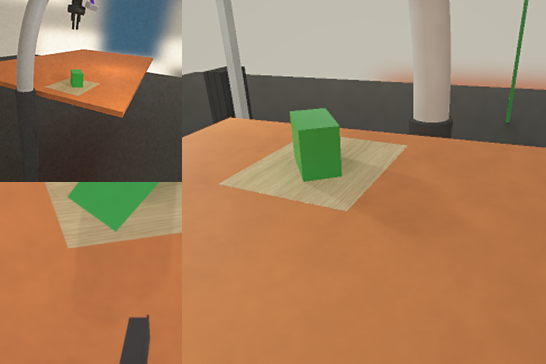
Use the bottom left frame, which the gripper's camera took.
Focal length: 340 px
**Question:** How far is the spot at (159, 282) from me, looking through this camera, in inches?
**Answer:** about 18.7 inches

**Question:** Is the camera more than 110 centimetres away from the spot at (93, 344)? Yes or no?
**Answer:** no

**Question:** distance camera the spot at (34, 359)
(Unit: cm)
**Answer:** about 60.7 centimetres

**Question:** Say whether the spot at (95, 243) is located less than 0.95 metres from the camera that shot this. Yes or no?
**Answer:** yes

